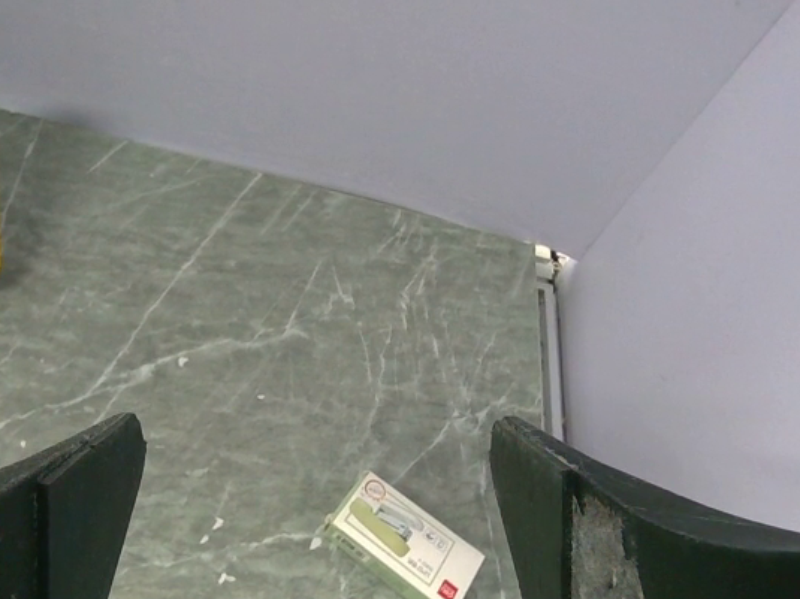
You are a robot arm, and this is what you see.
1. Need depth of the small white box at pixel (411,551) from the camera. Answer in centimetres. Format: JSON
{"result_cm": 43.6}
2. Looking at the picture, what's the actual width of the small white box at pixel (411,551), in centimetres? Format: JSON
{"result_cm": 5.9}
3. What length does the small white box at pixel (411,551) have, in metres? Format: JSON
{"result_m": 0.111}
